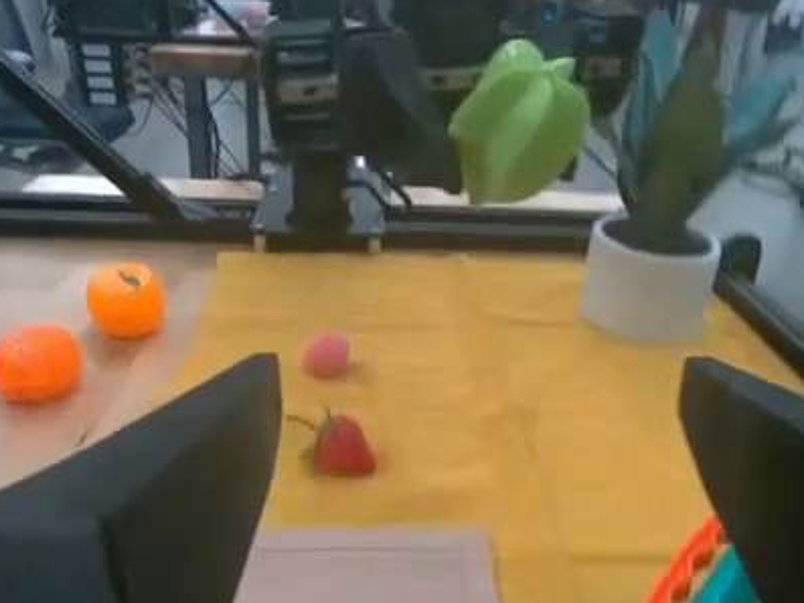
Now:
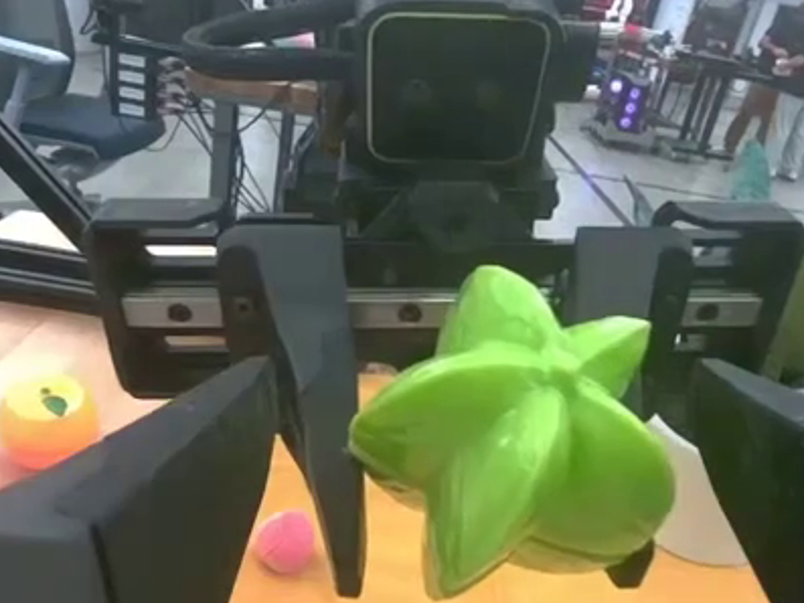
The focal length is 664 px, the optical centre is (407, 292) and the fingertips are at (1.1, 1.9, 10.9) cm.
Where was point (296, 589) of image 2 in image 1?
[339, 384]
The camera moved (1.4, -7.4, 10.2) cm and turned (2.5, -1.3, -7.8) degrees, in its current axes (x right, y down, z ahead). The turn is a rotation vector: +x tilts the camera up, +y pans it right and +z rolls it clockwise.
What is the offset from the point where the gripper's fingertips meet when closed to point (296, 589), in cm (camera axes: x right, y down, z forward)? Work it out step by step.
Match in image 1: (339, 384)
Lens distortion: small
Corrected for the turn = (339, 384) rotated by (-2.5, 1.3, 7.8) degrees = (340, 404)
Disparity in y = 404 - 589 = -185 px
Pixels from centre = 404 - 292 = 112 px
Depth = (focal length · move down - pixels from centre · move ahead) / disparity = (664 · (-7.4) - 112 · 10.2) / (-185) = (-4913.6 - 1142.4) / (-185) = -6056 / (-185) = 32.7 cm
Right of the camera ≈ -5.5 cm
Down from the camera ≈ 14.8 cm
From the fingertips = (right, down, depth) - fingertips = (-5.5, 14.8, 32.7) - (1.1, 1.9, 10.9) = (-6.6, 12.9, 21.8) cm
Between the fingers? no
